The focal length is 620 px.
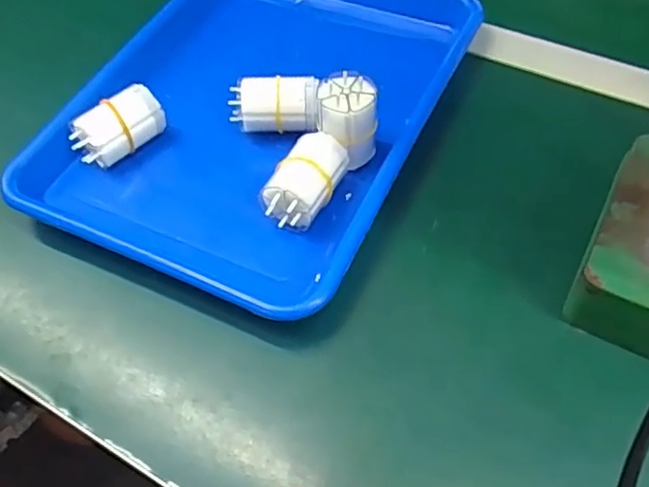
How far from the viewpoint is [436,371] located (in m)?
0.358

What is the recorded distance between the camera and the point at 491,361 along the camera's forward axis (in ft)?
1.162

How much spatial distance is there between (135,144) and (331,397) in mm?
230

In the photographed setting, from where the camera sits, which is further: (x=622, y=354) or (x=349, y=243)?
(x=349, y=243)

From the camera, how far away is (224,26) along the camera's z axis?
53.1cm

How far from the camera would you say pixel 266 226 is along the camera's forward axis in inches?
16.37

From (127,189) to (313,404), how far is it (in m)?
0.209

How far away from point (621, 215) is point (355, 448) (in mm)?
202

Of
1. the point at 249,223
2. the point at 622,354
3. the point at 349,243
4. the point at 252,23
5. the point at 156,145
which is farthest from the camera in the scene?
the point at 252,23

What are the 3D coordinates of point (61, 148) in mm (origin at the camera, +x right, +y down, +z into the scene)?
(-188, -68, 437)

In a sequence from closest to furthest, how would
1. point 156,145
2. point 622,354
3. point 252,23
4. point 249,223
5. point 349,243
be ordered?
point 622,354 → point 349,243 → point 249,223 → point 156,145 → point 252,23

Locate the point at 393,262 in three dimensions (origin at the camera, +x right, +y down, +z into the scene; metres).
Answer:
(0.044, 0.012, 0.398)

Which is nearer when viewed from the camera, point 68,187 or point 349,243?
point 349,243

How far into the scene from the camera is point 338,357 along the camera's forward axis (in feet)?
1.215

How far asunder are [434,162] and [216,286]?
18.2 cm

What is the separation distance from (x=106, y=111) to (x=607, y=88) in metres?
0.382

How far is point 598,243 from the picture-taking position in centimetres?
35.3

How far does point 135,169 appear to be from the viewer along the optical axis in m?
0.452

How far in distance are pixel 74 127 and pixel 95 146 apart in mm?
20

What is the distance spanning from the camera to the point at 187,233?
413mm

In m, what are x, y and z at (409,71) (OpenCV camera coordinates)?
(0.071, -0.144, 0.518)

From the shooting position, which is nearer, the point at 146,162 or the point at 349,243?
the point at 349,243

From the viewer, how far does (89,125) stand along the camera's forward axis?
0.437 meters
